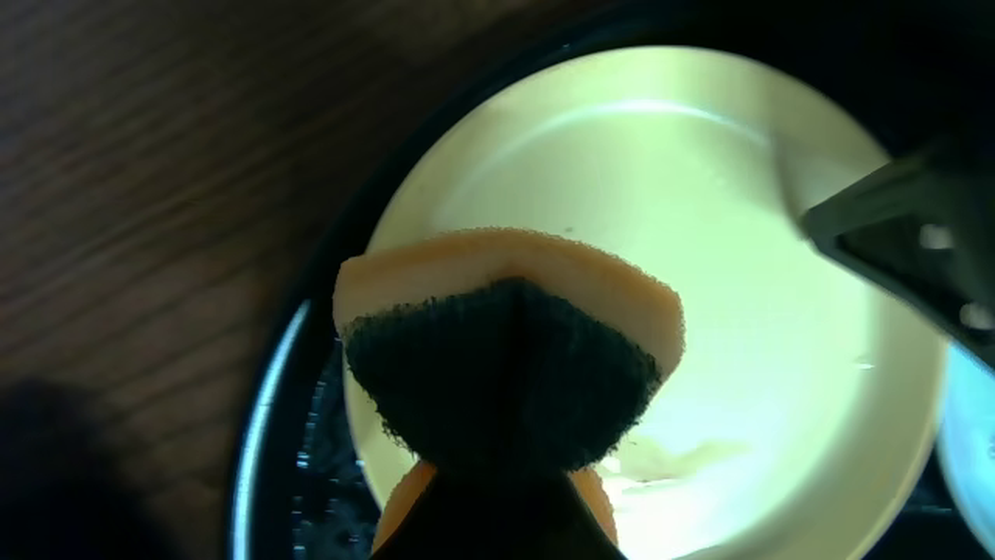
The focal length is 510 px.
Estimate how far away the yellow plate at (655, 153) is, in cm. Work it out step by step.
Real span ≈ 18.4 cm
Opposite edges: (524, 79), (892, 517)
Span in the image = √((892 - 524)² + (517 - 79)²) = 572 px
Distance from the camera = focal length × real span / span in the image = 510 × 18.4 / 572 = 16.4 cm
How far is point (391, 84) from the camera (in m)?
0.161
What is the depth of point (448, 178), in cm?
15.4
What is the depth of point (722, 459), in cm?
17.6
